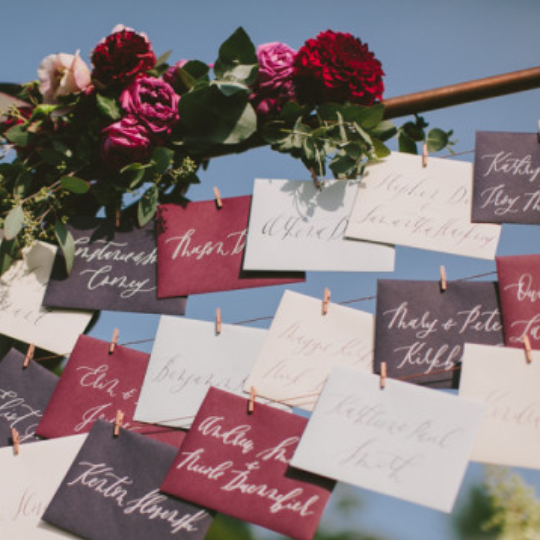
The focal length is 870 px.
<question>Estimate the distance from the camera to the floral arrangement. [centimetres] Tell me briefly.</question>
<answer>About 79.1 cm from the camera.</answer>
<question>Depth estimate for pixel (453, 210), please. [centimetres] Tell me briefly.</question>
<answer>The depth is 75.2 cm.</answer>
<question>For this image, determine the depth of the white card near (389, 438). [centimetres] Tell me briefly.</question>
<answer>That's 66.1 cm.</answer>
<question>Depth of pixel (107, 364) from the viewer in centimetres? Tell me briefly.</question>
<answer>Pixel (107, 364) sits about 77.5 cm away.</answer>
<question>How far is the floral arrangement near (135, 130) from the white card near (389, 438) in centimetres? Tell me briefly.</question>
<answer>Around 35.2 cm.</answer>
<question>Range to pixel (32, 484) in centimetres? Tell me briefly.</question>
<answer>The depth is 73.1 cm.</answer>
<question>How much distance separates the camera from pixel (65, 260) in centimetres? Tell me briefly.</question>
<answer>That's 81.4 cm.</answer>
